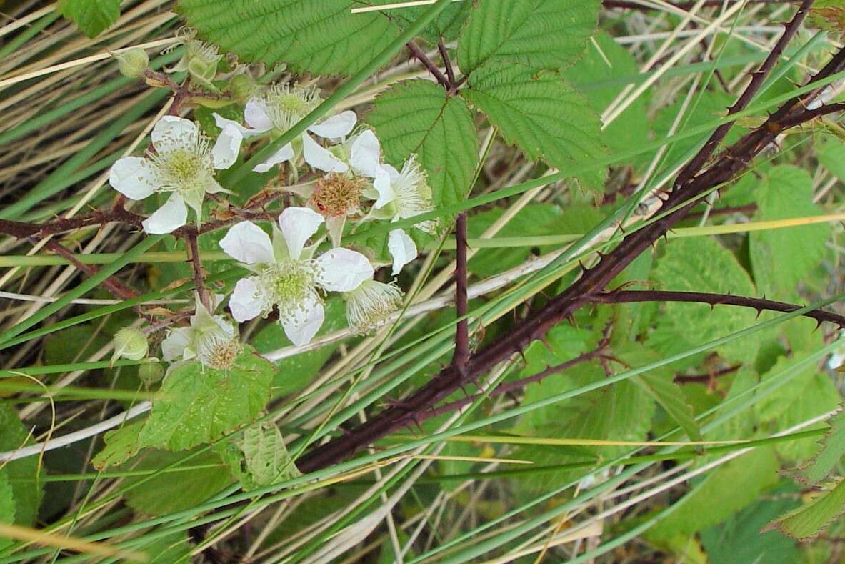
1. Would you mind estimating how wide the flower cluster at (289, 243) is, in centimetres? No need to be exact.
About 6 centimetres
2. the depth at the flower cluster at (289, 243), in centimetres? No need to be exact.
About 26 centimetres
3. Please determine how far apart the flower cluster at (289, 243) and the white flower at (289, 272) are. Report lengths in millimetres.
About 7 millimetres
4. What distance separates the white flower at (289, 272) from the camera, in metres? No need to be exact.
About 0.26 metres
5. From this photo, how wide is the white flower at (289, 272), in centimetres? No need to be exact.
About 3 centimetres
